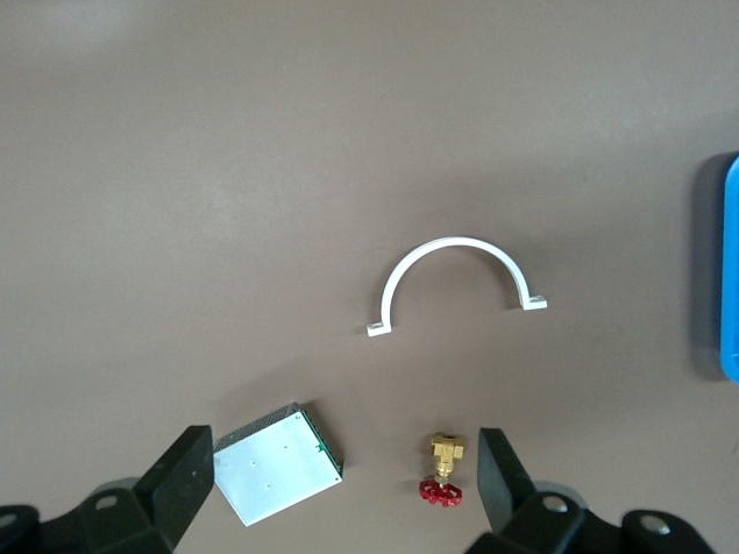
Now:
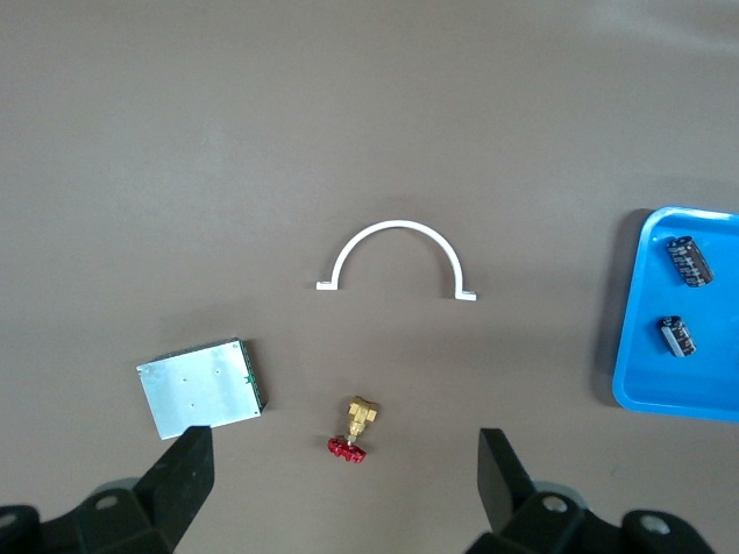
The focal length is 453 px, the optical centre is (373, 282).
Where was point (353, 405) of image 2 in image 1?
[436, 445]
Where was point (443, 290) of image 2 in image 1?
[507, 301]
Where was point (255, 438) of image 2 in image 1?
[340, 498]
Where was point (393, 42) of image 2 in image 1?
[389, 36]
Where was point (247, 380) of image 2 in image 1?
[319, 448]
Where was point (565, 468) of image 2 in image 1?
[679, 457]
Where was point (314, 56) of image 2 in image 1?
[303, 76]
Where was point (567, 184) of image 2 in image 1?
[624, 148]
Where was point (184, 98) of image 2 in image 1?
[172, 162]
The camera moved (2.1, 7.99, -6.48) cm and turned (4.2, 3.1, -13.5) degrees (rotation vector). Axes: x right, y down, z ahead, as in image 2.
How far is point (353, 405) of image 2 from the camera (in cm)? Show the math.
Match in image 1: (436, 445)
Lens distortion: small
Without the rotation = (436, 445) rotated by (-4.2, -3.1, 13.5) degrees = (368, 490)
Shift in y = 490 − 405 = 85 px
Pixels from centre = 490 − 282 = 208 px
Depth = (focal length × move down − pixels from centre × move ahead) ÷ shift = (453 × 7.99 − 208 × (-6.48)) ÷ 85 = (3619.47 − (-1347.84)) ÷ 85 = 4967.31 ÷ 85 = 58.4 cm
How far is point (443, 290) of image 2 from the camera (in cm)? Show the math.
Match in image 1: (507, 301)
Lens distortion: small
Without the rotation = (507, 301) rotated by (-4.2, -3.1, 13.5) degrees = (470, 361)
Shift in y = 361 − 290 = 71 px
Pixels from centre = 361 − 282 = 79 px
Depth = (focal length × move down − pixels from centre × move ahead) ÷ shift = (453 × 7.99 − 79 × (-6.48)) ÷ 71 = (3619.47 − (-511.92)) ÷ 71 = 4131.39 ÷ 71 = 58.2 cm
